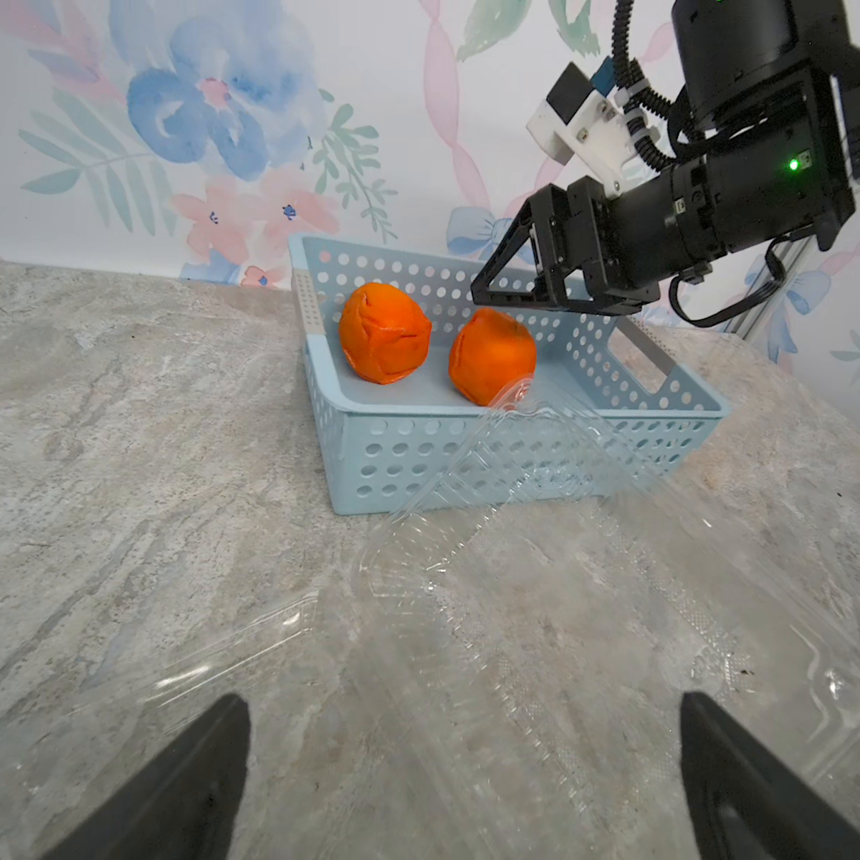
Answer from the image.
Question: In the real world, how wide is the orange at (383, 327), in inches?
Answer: ~3 in.

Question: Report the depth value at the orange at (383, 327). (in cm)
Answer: ~36 cm.

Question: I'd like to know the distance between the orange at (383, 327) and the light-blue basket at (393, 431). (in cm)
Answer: ~13 cm.

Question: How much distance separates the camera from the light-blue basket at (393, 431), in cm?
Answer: ~26 cm.

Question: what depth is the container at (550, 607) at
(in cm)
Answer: ~29 cm.

